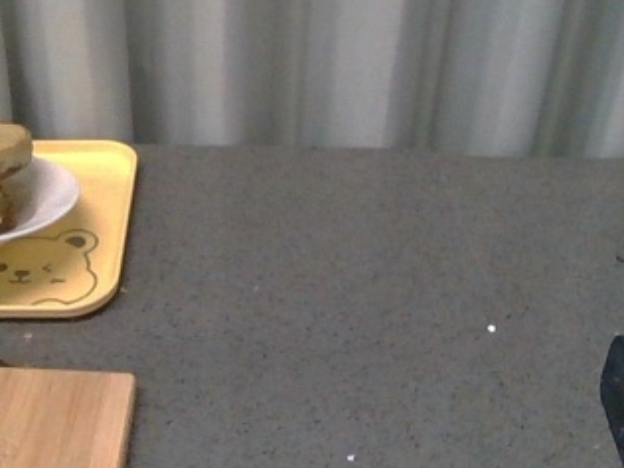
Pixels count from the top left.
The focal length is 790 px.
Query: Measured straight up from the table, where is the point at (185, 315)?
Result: 0.0 centimeters.
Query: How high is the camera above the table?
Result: 33.4 centimeters.
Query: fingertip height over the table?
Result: 26.4 centimeters.
